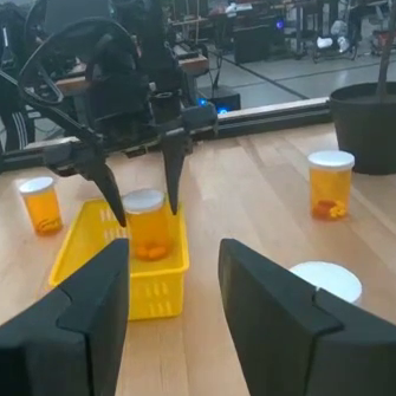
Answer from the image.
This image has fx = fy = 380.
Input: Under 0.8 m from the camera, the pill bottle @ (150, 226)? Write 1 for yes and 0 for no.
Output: 1
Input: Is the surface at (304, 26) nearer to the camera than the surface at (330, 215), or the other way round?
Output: surface at (330, 215)
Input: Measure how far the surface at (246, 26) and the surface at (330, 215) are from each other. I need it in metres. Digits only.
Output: 4.13
